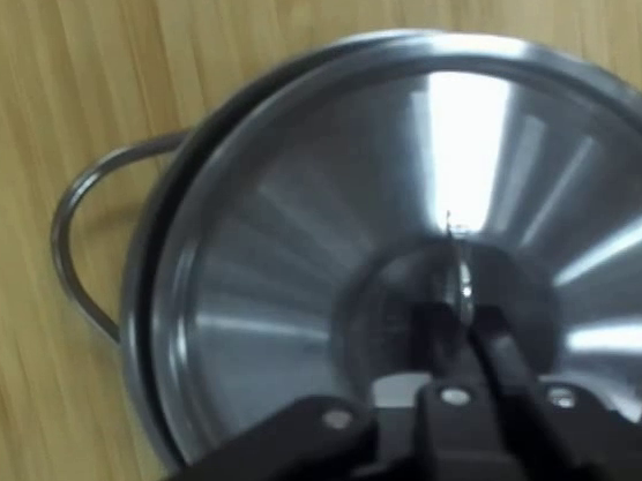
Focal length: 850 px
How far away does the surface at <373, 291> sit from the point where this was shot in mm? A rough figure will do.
About 171 millimetres.
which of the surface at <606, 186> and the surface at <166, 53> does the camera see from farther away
The surface at <166, 53>.
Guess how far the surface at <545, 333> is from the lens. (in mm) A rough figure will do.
About 172 millimetres.
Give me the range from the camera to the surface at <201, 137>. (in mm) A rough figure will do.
About 167 millimetres.
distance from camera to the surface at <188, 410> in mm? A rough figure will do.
About 174 millimetres.
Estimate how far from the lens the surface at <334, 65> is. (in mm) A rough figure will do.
About 164 millimetres.
